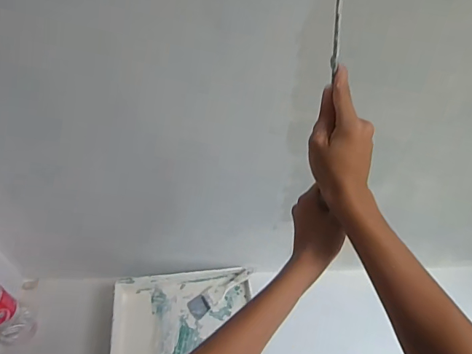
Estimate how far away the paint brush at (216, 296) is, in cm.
107.2
